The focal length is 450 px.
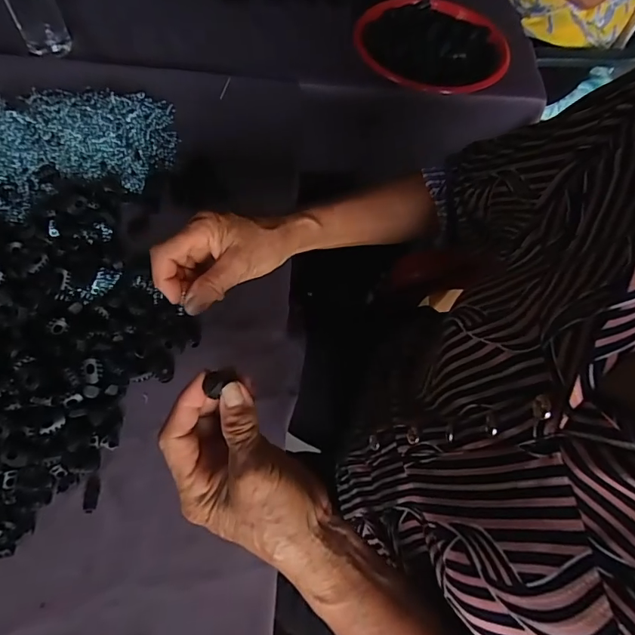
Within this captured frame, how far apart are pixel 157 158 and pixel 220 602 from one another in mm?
431

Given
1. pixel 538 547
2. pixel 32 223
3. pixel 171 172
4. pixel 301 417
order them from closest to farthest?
pixel 538 547, pixel 32 223, pixel 171 172, pixel 301 417

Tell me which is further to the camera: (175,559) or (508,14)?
(508,14)

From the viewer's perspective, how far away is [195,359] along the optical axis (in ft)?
1.36

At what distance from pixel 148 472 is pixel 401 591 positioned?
20.7 cm

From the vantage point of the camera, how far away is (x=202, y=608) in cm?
35.0

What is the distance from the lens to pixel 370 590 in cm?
28.4

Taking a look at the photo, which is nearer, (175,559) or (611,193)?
(611,193)

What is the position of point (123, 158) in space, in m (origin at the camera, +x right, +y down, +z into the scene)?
(-0.223, -0.184, 0.479)

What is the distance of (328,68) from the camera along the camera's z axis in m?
0.61

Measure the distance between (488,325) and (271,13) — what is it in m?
0.71

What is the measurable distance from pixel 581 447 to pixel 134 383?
33.4 cm

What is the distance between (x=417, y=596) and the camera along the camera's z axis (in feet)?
1.00

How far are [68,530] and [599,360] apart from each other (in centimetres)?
36.8

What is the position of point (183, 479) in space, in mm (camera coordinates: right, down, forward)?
(-78, 90, 273)

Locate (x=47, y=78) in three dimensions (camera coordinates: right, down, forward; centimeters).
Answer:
(-35.6, -31.7, 53.3)

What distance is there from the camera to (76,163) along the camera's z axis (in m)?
0.47

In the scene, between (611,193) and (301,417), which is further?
(301,417)

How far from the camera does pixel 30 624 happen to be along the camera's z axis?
333 millimetres

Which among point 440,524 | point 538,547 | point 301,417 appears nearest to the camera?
point 538,547

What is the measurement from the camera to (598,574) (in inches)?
7.77

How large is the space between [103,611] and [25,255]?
0.946 feet

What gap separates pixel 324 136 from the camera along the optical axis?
65.5cm
